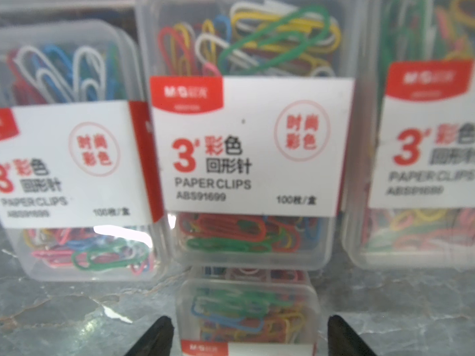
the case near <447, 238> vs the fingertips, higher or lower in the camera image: Higher
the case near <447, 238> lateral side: Right
